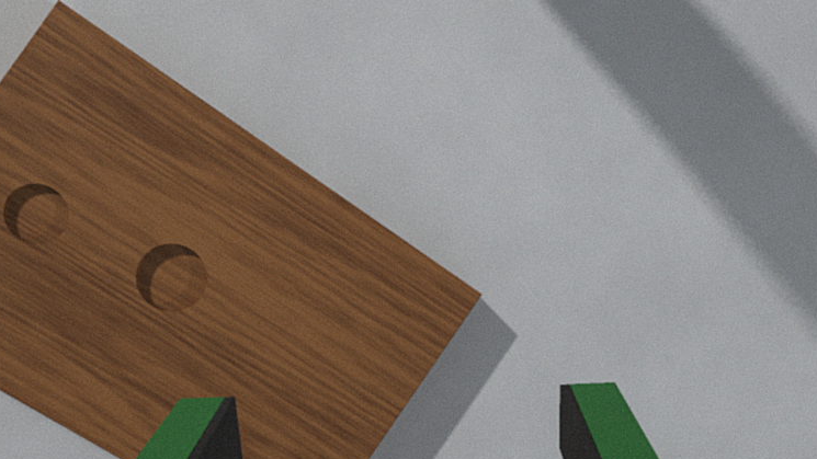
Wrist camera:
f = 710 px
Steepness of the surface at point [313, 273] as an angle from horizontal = 0°
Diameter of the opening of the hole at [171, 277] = 25mm
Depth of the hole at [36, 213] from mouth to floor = 3mm
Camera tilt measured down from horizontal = 82°
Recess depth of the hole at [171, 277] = 4mm
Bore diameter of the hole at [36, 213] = 21mm
